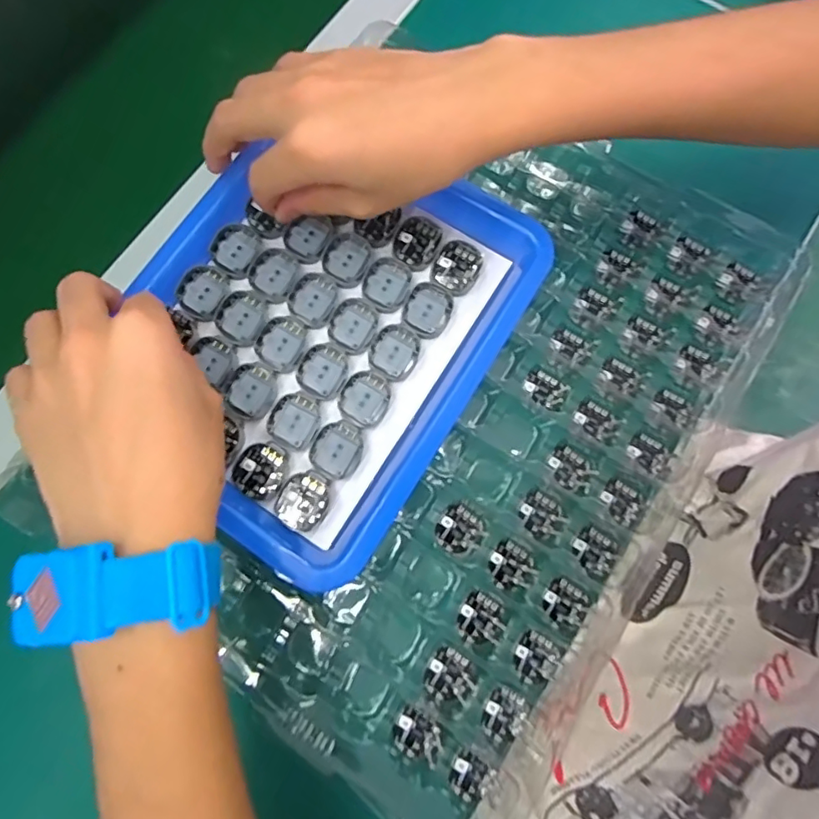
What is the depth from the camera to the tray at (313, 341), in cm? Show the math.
Opposite edges: (467, 184), (239, 546)
Physical size across the line of sight ≈ 22.5 cm
Size in pixels = sqrt((467 - 239)^2 + (546 - 184)^2) = 428 px
Focal length ≈ 550 px
Distance from the camera = focal length * physical size / size in pixels = 550 * 22.5 / 428 = 28.9 cm
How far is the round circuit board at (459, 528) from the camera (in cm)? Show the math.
Opposite edges: (475, 511), (445, 549)
Physical size across the line of sight ≈ 2.6 cm
Size in pixels = sqrt((475 - 445)^2 + (549 - 511)^2) = 48 px
Distance from the camera = focal length * physical size / size in pixels = 550 * 2.6 / 48 = 29.8 cm
